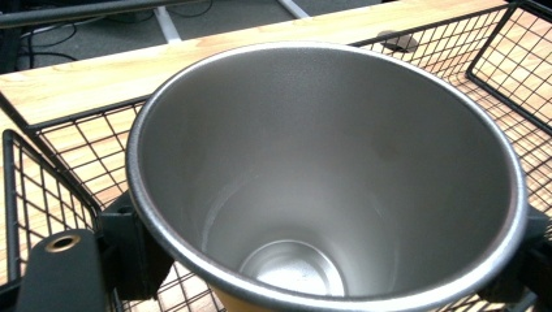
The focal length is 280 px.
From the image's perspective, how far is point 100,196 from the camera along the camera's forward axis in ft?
0.598

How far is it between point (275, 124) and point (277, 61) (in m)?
0.022

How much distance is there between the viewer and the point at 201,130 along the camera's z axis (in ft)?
0.263

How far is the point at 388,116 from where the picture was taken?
0.286 ft

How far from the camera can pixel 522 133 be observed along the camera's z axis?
25.4 cm

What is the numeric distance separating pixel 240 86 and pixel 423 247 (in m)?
0.067

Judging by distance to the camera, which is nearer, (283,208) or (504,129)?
(283,208)

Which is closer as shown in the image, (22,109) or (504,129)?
(22,109)

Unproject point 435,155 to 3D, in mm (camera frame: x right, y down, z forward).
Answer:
(44, 0, 77)

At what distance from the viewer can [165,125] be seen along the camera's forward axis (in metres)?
0.066

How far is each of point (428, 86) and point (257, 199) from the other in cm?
7.1

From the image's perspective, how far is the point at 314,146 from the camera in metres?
0.105

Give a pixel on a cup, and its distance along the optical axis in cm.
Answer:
[326,176], 11.0 cm

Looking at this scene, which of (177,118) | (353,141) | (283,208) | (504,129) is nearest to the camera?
(177,118)

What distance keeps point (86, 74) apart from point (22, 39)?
5.003 ft

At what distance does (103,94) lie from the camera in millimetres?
242

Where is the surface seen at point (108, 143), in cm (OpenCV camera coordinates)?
(-12.8, -1.0, 21.4)

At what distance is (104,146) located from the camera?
21.3cm
